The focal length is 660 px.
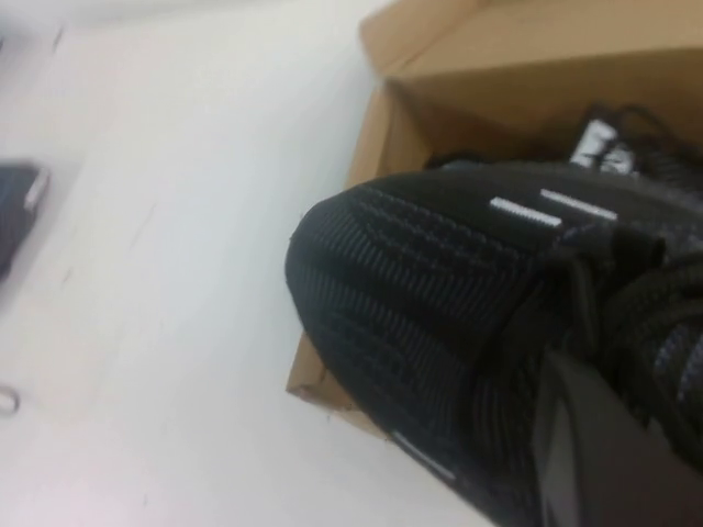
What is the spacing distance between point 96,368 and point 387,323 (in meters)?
0.516

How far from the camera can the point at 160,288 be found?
0.625 meters

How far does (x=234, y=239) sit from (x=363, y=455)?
245mm

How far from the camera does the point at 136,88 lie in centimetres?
79.7

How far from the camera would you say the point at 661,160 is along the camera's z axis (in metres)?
0.357

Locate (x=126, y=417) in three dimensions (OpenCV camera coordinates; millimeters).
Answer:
(-186, 127, 574)

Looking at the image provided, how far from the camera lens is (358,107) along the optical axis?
0.612 m

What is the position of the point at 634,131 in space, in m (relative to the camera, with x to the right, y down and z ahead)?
(0.158, -0.076, 0.360)

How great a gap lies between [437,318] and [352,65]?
529mm

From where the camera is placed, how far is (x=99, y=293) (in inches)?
26.08

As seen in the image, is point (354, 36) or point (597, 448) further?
point (354, 36)

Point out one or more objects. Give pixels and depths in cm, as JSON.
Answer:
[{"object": "box", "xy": [527, 66], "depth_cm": 38.4}]

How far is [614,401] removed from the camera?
88 mm

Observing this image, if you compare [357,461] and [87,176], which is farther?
[87,176]

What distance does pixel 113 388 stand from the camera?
0.597 metres

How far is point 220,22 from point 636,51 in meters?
0.549

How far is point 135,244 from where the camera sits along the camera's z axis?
67.0 cm

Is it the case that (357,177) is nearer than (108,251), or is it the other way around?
(357,177)
